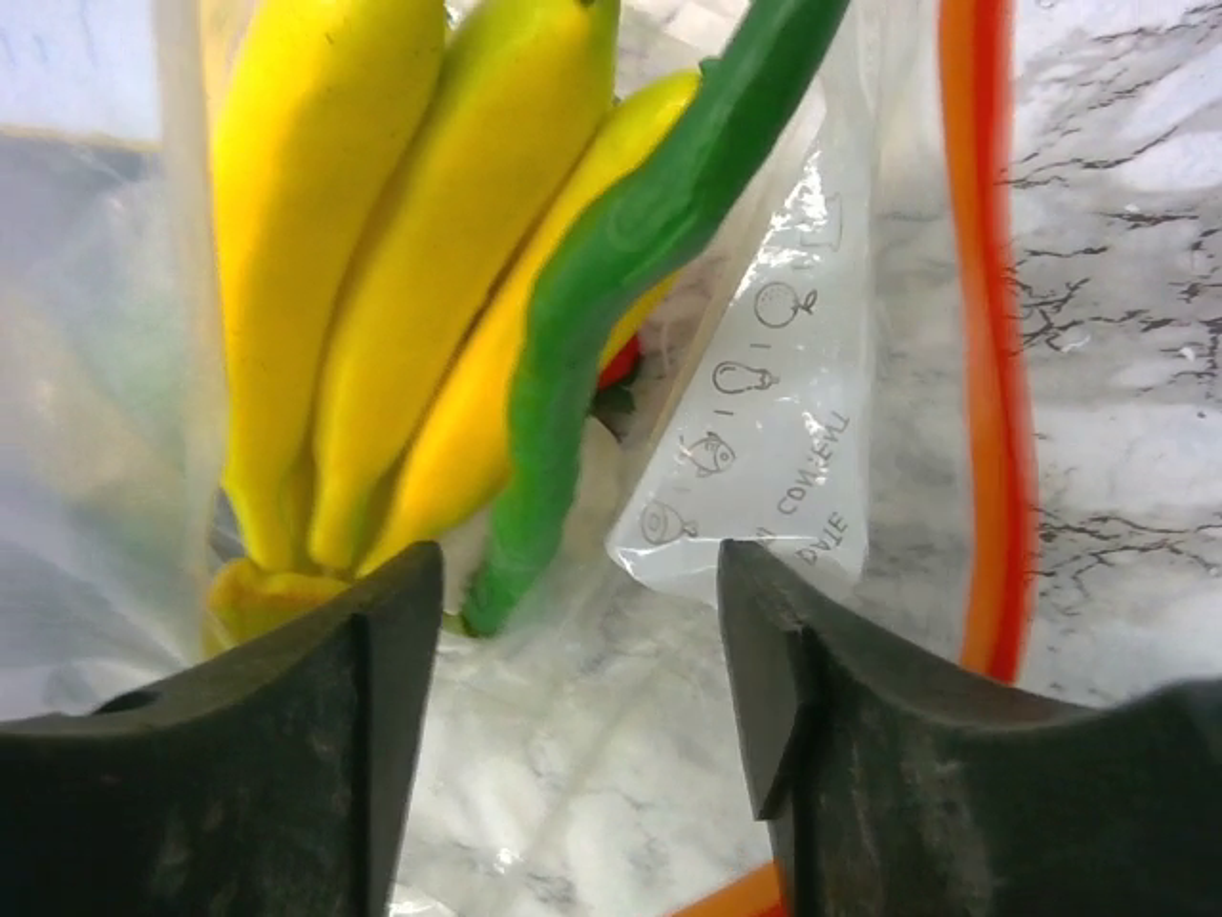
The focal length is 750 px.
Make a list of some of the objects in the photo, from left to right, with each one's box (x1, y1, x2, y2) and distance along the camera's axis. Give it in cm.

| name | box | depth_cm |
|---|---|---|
| yellow banana | [212, 0, 445, 571] | 12.7 |
| yellow banana | [309, 0, 621, 571] | 12.8 |
| yellow banana | [361, 73, 699, 573] | 16.9 |
| clear plastic zip bag | [433, 0, 1222, 913] | 18.0 |
| green chili pepper | [462, 0, 848, 636] | 11.3 |
| red strawberry | [598, 334, 642, 392] | 25.2 |

